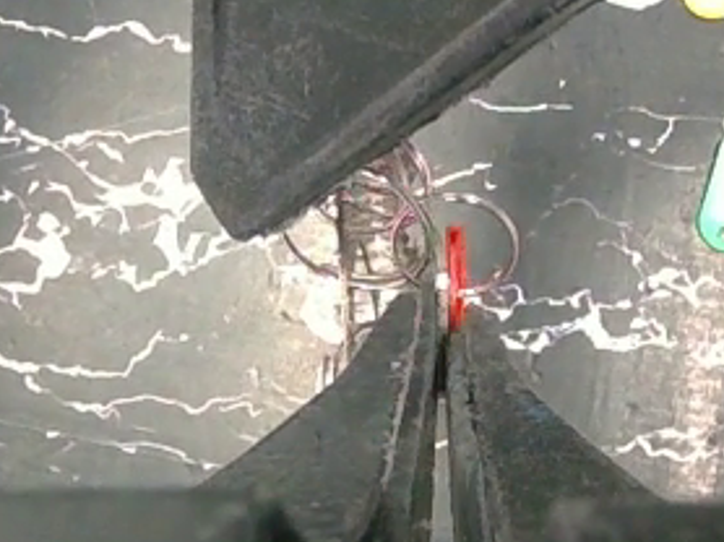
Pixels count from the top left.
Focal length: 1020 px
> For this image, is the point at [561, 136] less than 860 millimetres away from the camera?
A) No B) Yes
B
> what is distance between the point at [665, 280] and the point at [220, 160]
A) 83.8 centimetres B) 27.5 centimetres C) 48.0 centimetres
B
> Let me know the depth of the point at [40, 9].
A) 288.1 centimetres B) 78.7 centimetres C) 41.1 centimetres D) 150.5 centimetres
C
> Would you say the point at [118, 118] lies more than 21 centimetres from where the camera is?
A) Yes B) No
A
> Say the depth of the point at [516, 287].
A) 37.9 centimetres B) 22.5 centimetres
A
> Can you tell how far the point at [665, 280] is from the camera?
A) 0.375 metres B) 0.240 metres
A
